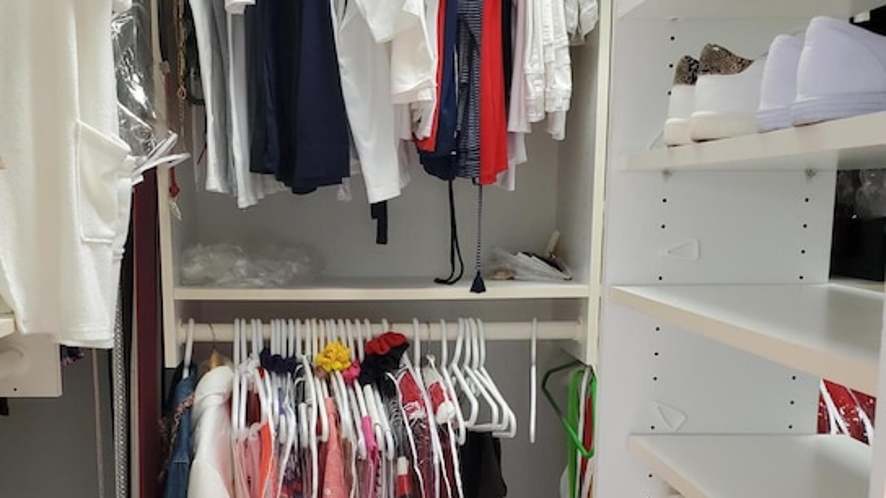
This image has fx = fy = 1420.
Query: Depth ordering question: the surface at (334,249) in front of the surface at (502,91) relative to the camera? True or false?
Result: false
Query: Depth ordering question: the surface at (276,236) in front of the surface at (492,98) relative to the camera? True or false?
Result: false
Query: Distance between the white plastic hanger at pixel (533,384) and the white closet rod at pixel (422,326) please
(Unit: feet) Digits only.
Result: 1.0
Query: Need depth of the white plastic hanger at pixel (533,384) from the camera. (Unit: feet) Digits only.
Result: 11.1
Query: What distance is the white closet rod at pixel (422,326) from the camera at (feet)? Digits only.
Result: 11.2
Query: In the actual world, the surface at (492,98) is how far from the surface at (502,91) (feet)? Digits only.
Result: 0.1
Query: distance from the surface at (276,236) to the surface at (334,249) (feet)? Digits only.
Result: 0.5
